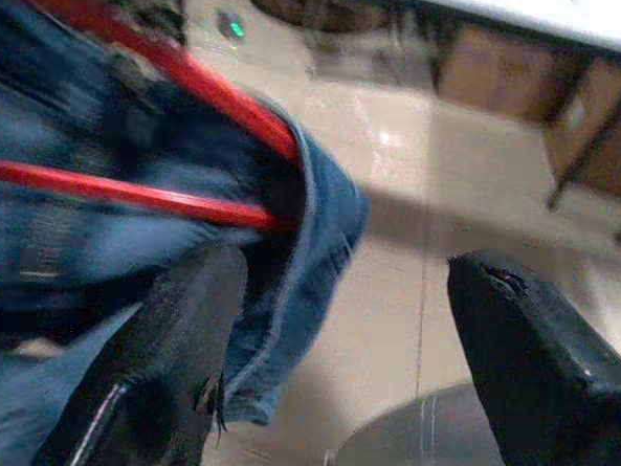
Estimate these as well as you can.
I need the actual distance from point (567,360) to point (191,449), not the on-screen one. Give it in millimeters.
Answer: 62 mm
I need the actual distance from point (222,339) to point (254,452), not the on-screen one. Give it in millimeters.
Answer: 805 mm
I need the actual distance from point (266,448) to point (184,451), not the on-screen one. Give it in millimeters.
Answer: 816 mm
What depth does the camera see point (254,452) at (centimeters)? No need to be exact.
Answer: 79 cm
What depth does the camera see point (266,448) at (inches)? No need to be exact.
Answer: 31 in
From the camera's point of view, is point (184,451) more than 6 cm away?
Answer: yes
